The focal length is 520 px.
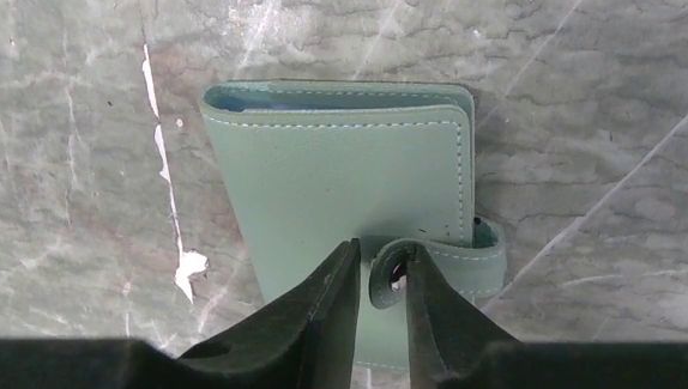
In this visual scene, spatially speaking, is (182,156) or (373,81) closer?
(373,81)

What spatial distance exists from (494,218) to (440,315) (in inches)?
2.80

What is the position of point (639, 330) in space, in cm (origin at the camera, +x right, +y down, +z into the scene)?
(9.5, 4.4, 15.9)

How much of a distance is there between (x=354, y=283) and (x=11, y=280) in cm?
21.8

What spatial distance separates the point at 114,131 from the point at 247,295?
0.080 m

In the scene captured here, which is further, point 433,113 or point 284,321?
point 433,113

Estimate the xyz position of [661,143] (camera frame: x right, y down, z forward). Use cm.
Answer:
(8.0, -1.3, 12.2)

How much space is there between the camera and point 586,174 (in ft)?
0.440

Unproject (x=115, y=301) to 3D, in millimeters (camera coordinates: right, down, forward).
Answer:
(-104, 49, 252)

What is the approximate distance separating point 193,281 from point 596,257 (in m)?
0.157

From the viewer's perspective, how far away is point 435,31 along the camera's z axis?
12.6 centimetres

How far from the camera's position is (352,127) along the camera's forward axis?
0.131 m

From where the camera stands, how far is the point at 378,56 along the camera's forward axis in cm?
13.6

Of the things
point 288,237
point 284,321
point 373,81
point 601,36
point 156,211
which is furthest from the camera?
point 156,211

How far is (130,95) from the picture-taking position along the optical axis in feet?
0.568

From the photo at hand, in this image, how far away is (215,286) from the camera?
220 millimetres

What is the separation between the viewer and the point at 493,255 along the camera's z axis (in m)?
0.144

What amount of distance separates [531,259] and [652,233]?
0.035 metres

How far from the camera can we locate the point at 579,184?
137 mm

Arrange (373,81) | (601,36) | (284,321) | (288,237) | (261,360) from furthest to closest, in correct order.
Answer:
1. (288,237)
2. (373,81)
3. (601,36)
4. (284,321)
5. (261,360)

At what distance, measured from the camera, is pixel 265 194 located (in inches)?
6.01

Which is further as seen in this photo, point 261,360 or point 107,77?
point 107,77

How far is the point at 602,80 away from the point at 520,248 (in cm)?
5.8
